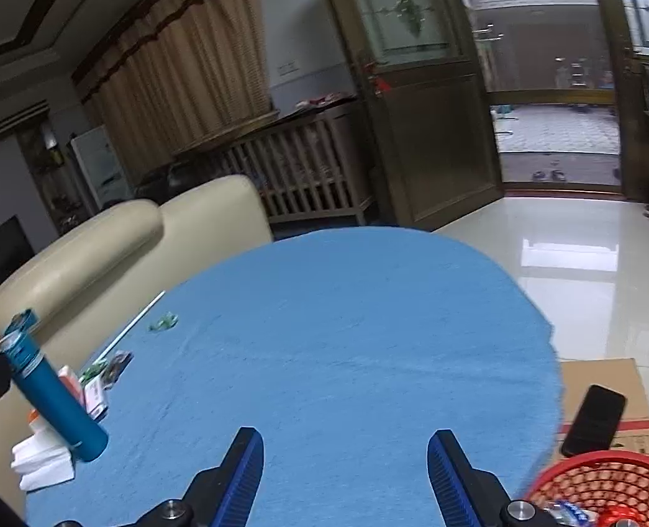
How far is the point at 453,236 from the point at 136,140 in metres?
3.590

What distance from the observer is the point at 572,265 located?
5.017ft

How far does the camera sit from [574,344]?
3.674 feet

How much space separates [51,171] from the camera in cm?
373.9

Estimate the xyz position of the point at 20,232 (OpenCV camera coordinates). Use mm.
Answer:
(-3400, -542, 3306)

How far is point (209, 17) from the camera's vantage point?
267.9 centimetres

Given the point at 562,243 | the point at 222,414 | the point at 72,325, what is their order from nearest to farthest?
the point at 222,414 < the point at 72,325 < the point at 562,243

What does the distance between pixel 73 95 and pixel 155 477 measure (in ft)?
17.342

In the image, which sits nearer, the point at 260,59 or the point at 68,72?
the point at 260,59

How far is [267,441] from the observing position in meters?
0.385

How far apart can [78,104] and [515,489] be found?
5.505 metres

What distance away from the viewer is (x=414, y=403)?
37.3 cm

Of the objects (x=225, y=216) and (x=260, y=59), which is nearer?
(x=225, y=216)

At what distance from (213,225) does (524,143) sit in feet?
8.027

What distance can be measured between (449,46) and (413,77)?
15.48 inches

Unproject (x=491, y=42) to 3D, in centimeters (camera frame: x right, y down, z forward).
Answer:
(108.9, -157.9, 213.6)

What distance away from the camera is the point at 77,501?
363 mm

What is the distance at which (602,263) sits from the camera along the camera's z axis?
1.465m

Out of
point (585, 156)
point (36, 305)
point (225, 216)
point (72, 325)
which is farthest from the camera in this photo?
point (585, 156)

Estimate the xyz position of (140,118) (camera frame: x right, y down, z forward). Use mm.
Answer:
(-1991, -1674, 3662)

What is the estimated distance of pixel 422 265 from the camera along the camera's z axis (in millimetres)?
635

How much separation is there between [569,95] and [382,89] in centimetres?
133.4

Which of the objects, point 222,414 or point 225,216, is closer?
point 222,414
